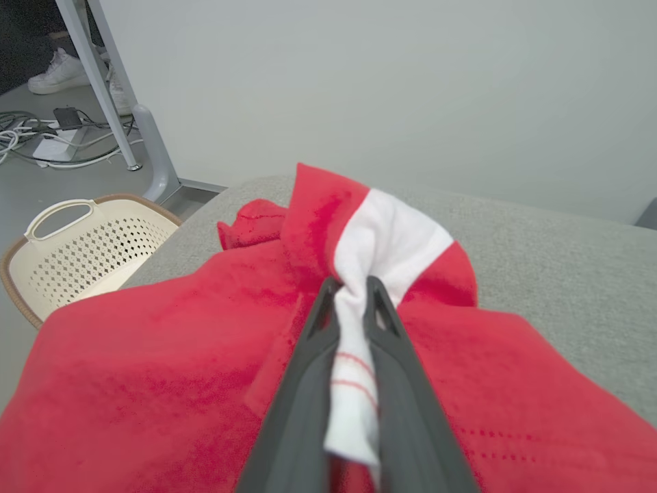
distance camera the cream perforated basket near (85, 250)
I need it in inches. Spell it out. twenty-seven inches
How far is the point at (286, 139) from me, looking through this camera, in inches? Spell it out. twenty-six inches
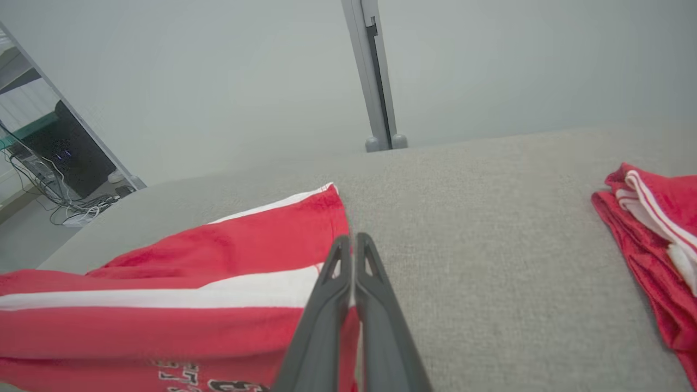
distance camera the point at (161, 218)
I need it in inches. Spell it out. seventeen inches
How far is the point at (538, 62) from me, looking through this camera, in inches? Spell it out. twenty-one inches
